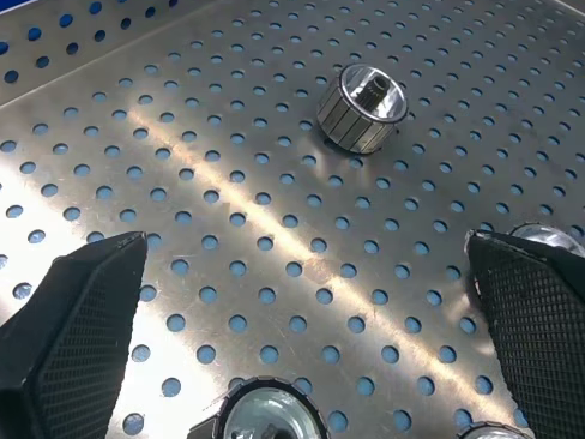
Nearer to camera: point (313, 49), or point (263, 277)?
Point (263, 277).
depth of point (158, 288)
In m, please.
Approx. 0.182 metres.
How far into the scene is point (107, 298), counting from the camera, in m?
Approx. 0.077 metres.
